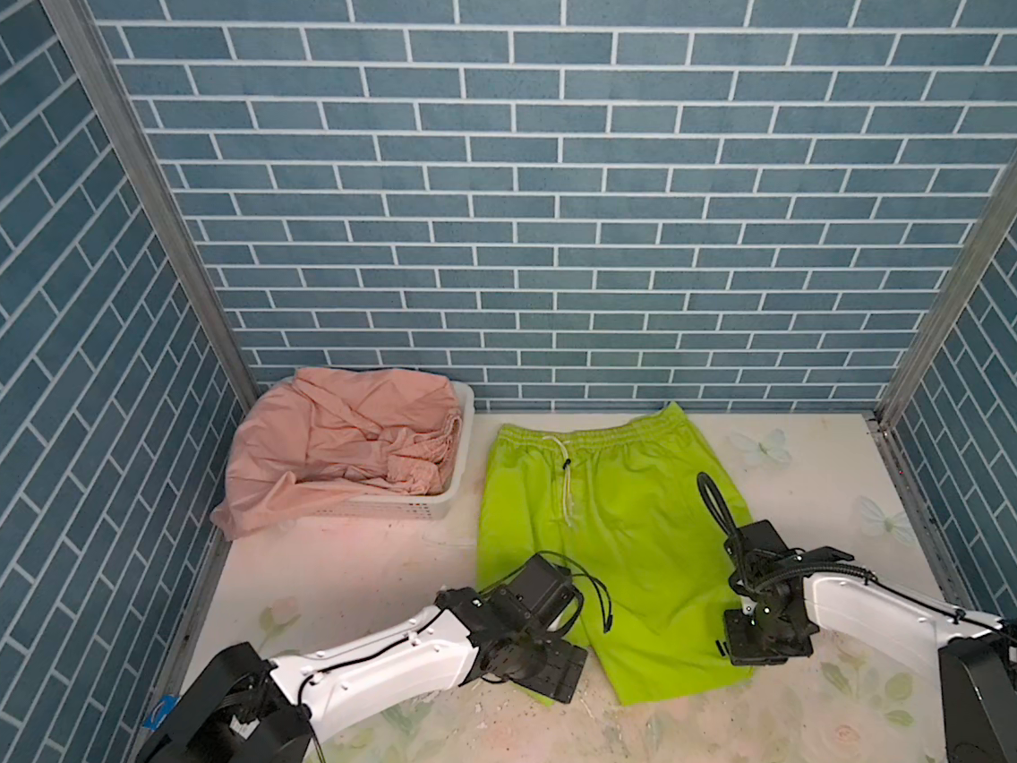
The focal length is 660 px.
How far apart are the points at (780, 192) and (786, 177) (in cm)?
2.2
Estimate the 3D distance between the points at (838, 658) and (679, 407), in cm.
51.5
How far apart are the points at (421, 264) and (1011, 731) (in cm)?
93.8
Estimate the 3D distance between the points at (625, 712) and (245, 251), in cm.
89.4
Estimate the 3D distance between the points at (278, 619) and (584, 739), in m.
0.477
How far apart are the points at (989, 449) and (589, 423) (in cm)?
64.2
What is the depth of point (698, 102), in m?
0.857
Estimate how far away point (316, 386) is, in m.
1.149
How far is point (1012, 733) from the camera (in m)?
0.460
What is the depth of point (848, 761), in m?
0.849
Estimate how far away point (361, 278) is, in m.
1.071
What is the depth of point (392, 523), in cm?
108.6
